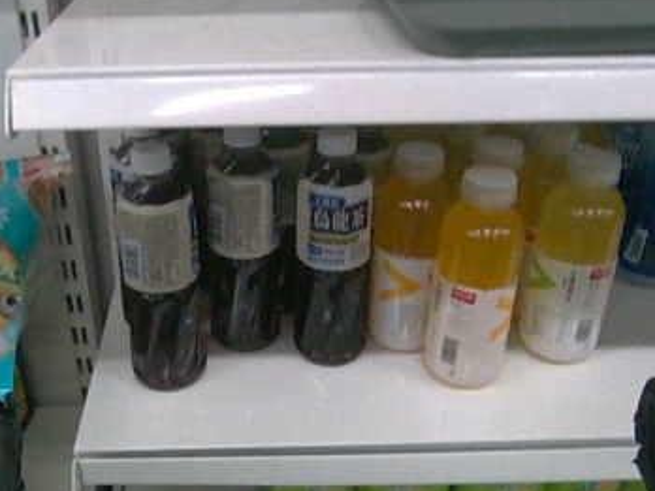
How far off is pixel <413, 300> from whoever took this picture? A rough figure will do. 65 centimetres
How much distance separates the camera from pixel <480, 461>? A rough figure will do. 60 centimetres
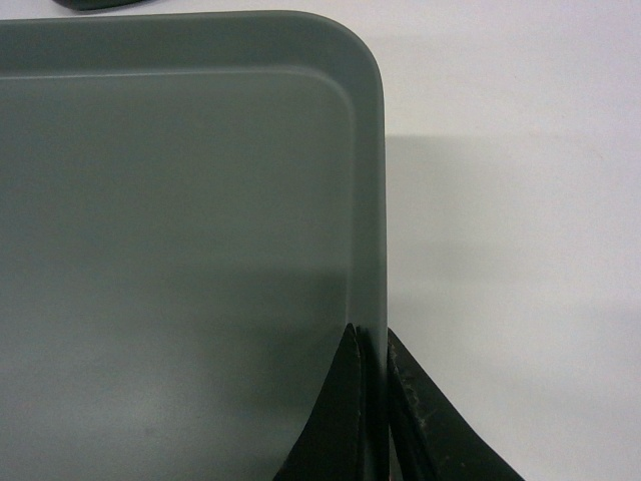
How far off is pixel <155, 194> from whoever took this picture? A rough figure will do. 13 centimetres
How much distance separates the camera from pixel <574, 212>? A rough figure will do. 18 centimetres
